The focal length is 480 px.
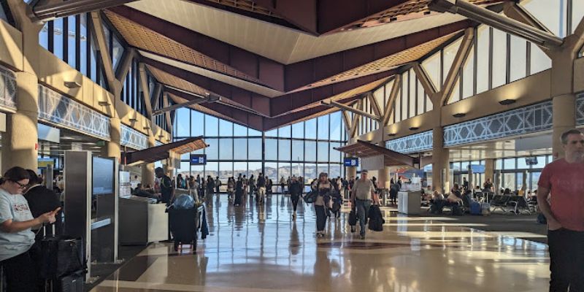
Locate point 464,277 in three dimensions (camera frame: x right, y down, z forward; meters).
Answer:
(2.36, 1.79, 6.54)

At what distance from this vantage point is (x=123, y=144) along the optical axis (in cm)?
2183

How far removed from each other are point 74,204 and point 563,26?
14612mm

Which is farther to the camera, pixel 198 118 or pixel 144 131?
pixel 198 118

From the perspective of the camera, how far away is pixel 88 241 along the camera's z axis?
602cm

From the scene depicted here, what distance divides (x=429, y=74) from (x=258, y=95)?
9.31 meters

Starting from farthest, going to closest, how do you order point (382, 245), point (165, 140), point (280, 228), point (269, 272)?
point (165, 140), point (280, 228), point (382, 245), point (269, 272)

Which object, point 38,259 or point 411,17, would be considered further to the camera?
point 411,17

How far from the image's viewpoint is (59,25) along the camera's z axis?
46.5 ft

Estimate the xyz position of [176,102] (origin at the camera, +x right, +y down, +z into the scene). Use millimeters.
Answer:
(-9365, -3516, 38656)

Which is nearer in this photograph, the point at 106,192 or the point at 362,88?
the point at 106,192

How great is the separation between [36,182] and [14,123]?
5810 mm

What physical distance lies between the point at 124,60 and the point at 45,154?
8.50m

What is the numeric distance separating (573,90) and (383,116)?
18577 mm

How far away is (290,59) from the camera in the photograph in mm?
18531

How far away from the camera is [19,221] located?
3.89 meters

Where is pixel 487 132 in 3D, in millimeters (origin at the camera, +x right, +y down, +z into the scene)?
(7756, -536, 18969)

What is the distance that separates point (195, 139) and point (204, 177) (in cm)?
1886

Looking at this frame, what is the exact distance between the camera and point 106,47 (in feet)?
60.1

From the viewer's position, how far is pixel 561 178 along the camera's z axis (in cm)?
358

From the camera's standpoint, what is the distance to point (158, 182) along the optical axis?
22.9 m

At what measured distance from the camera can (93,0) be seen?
970 centimetres

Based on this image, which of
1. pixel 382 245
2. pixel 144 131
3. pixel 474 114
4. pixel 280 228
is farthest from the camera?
pixel 144 131
